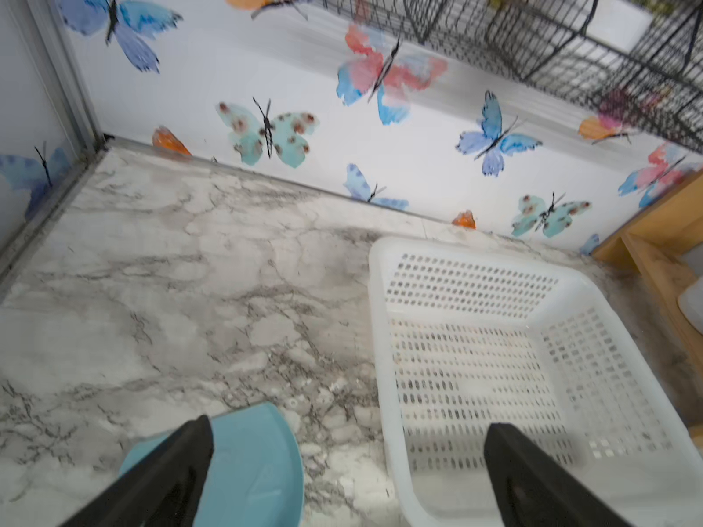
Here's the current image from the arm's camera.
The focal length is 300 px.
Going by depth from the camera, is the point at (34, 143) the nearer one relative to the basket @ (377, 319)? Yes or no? no
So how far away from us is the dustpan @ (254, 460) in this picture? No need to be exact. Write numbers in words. twenty-seven centimetres
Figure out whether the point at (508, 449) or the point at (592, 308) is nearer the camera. the point at (508, 449)
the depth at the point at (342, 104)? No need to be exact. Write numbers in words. forty-four centimetres
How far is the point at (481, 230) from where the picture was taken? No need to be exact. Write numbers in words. sixty-two centimetres
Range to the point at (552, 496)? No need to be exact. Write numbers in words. six centimetres
